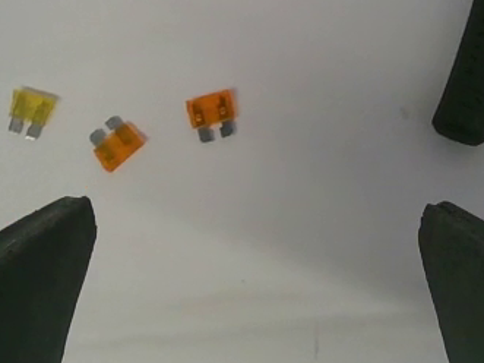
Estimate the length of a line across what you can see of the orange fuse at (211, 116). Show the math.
Actual size ≈ 1.9 cm
Opposite edges: (192, 122), (235, 110)
Apparent size = sqrt((235 - 192)^2 + (122 - 110)^2) = 45 px
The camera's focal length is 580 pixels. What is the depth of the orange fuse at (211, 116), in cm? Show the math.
Depth = focal length * actual size / apparent size = 580 * 1.9 / 45 = 24.5 cm
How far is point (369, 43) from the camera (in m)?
0.23
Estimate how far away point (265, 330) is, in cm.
21.2
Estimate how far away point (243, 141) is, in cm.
23.0
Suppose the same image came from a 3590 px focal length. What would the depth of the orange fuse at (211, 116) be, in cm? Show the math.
Depth = focal length * actual size / apparent size = 3590 * 1.9 / 45 = 151.6 cm
